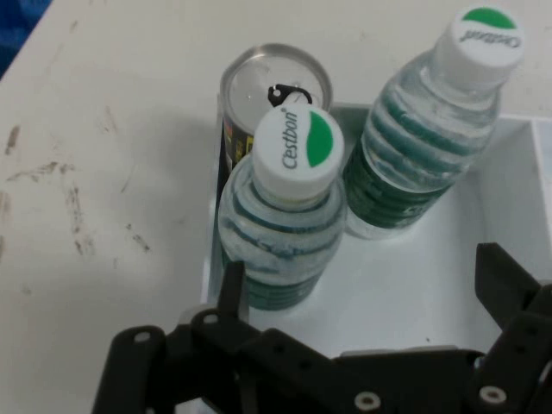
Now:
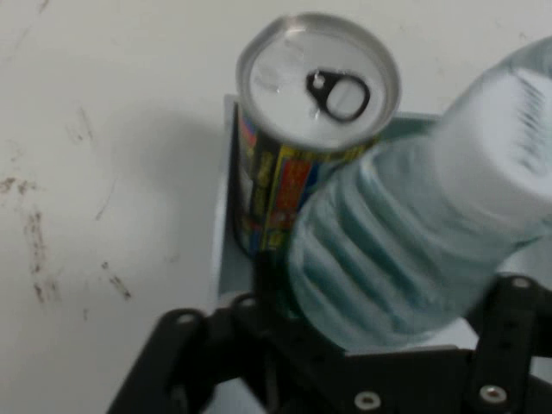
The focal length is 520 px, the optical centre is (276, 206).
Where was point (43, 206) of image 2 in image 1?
[80, 183]
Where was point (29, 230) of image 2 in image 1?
[70, 201]
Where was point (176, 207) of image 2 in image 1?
[182, 183]
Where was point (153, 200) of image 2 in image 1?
[164, 178]
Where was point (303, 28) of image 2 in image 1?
[266, 54]
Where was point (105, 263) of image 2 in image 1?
[129, 225]
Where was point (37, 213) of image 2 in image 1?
[75, 188]
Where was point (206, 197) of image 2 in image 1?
[205, 176]
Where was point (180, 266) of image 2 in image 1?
[186, 228]
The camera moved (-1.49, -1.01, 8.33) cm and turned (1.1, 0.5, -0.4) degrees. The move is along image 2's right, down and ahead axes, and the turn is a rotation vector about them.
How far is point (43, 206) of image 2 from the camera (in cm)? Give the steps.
In image 1: (80, 183)
Lens distortion: small
Without the rotation = (80, 183) rotated by (-1.1, -0.5, 0.4) degrees = (75, 192)
Shift in x = 75 - 43 = 32 px
Pixels from centre = 75 - 276 = -201 px
Depth = (focal length * move right - pixels from centre * move ahead) / shift = (520 * (-1.49) - (-201) * 8.33) / 32 = (-774.8 - (-1674.33)) / 32 = 899.53 / 32 = 28.1 cm
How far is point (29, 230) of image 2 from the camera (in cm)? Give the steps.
In image 1: (70, 201)
Lens distortion: small
Without the rotation = (70, 201) rotated by (-1.1, -0.5, 0.4) degrees = (65, 210)
Shift in x = 65 - 29 = 36 px
Pixels from centre = 65 - 276 = -211 px
Depth = (focal length * move right - pixels from centre * move ahead) / shift = (520 * (-1.49) - (-211) * 8.33) / 36 = (-774.8 - (-1757.63)) / 36 = 982.83 / 36 = 27.3 cm
